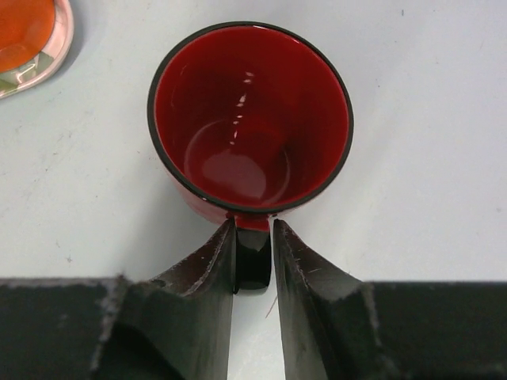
<question>Relative to the gripper, how far over to the left or right is the leaf-print tray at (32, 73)?</question>
<answer>Left: 146 mm</answer>
<question>Given the gripper's current pointing direction, how far ahead of the fingertips is the leaf-print tray?</question>
<answer>106 mm</answer>
